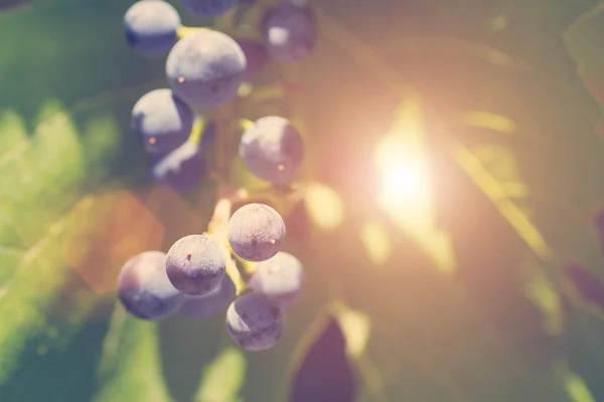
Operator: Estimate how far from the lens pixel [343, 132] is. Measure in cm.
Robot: Depth: 19.2 centimetres.
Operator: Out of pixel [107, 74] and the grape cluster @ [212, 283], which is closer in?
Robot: The grape cluster @ [212, 283], I think.
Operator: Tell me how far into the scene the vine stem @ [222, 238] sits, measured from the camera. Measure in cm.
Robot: The camera is 16.2 centimetres from the vine stem @ [222, 238].
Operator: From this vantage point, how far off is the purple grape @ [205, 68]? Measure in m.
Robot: Roughly 0.165 metres.
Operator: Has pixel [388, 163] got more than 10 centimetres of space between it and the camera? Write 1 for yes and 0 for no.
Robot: 1
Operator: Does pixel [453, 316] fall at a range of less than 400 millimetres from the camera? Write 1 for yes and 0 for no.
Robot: 1
